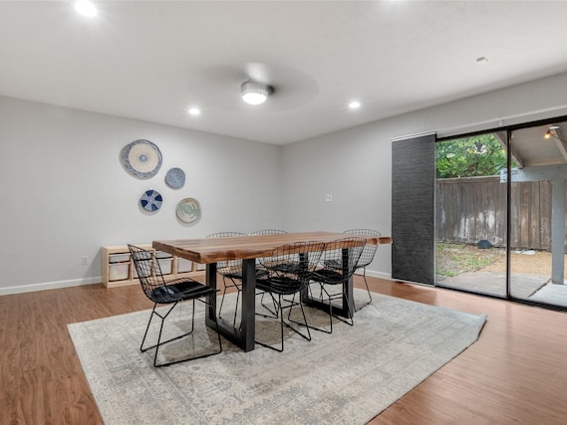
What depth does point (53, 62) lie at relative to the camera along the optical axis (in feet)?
9.52

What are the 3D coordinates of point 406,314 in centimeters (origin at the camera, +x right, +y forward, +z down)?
(127, 317, 106)

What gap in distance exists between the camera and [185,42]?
8.51 feet

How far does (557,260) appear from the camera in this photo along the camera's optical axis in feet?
11.4

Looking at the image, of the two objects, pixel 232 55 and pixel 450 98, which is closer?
pixel 232 55

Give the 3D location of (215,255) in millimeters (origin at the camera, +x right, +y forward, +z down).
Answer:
(-460, 2039, 289)

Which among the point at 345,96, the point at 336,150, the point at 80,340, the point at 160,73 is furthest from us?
the point at 336,150

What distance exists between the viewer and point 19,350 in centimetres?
228

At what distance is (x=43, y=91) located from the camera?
3592 mm

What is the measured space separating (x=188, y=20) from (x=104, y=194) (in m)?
3.13

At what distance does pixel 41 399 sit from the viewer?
170 centimetres

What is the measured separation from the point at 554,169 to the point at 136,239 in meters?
5.60

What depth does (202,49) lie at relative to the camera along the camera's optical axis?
107 inches

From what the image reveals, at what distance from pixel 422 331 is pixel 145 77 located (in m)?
3.75

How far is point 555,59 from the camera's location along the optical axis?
2924mm

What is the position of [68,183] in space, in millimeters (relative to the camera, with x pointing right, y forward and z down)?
(-3011, 4174, -405)

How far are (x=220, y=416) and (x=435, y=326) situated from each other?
2149mm

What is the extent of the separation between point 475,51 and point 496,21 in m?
0.44

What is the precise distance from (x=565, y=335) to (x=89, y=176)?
5.74 m

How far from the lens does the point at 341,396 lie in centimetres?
176

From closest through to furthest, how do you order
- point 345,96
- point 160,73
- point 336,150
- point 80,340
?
point 80,340 < point 160,73 < point 345,96 < point 336,150

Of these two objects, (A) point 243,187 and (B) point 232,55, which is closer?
(B) point 232,55

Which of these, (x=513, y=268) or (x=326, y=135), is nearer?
(x=513, y=268)
